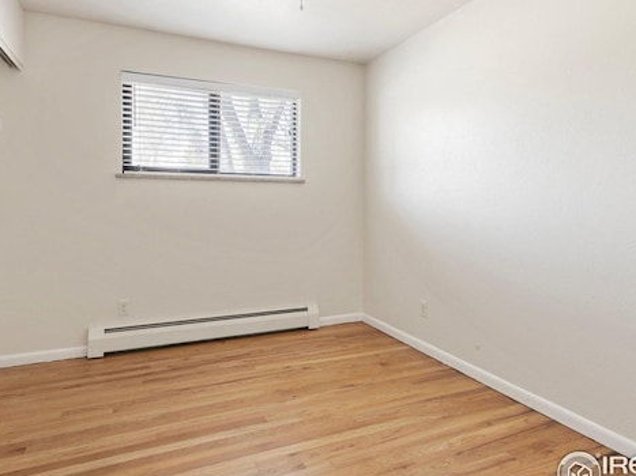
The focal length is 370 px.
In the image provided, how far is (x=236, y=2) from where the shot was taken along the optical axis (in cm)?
234

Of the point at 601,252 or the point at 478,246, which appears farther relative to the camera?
the point at 478,246

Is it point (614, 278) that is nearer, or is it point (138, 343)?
point (614, 278)

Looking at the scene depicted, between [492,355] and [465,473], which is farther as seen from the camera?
[492,355]

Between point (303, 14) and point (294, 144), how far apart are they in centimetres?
108

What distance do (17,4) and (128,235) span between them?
1.65 metres

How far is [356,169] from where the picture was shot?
3591 mm

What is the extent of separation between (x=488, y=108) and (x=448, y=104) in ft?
1.12

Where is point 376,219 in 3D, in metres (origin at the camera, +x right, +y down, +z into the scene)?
(0.52, -0.17, 3.47)

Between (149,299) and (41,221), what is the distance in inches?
36.7

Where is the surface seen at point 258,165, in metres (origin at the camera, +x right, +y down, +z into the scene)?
(-0.53, -0.63, 3.19)

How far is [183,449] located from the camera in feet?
5.45

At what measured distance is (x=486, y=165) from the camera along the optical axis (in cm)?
241

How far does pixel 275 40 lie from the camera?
2.94 meters

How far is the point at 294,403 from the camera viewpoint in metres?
2.12

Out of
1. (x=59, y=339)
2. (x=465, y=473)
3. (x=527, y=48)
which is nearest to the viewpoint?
(x=465, y=473)

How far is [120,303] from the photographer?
2.72 m

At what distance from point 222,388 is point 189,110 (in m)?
2.10

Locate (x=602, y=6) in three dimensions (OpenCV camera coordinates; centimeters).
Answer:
(130, -108, 182)

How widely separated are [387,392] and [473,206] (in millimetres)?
1299

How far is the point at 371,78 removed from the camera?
3473 millimetres

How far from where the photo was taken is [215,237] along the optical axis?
3.03 meters

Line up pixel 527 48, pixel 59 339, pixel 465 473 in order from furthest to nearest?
pixel 59 339
pixel 527 48
pixel 465 473
